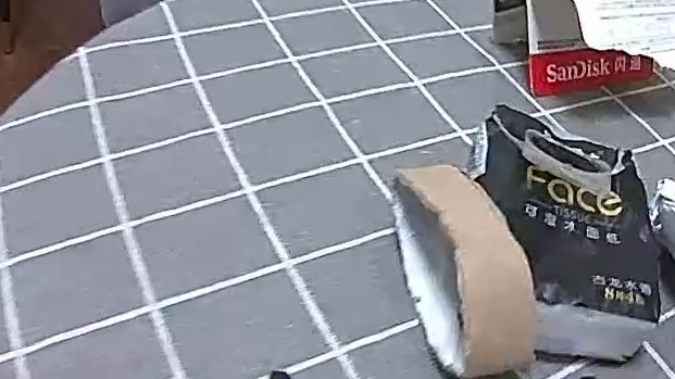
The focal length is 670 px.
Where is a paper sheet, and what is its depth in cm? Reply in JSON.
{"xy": [590, 67], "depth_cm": 27.9}
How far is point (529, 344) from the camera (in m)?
0.160
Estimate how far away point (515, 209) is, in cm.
18.0
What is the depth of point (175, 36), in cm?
25.5
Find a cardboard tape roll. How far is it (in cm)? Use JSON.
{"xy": [464, 273], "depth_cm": 15.4}
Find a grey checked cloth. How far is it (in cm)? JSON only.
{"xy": [135, 197], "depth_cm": 19.3}
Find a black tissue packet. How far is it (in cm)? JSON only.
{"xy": [573, 229], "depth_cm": 18.2}
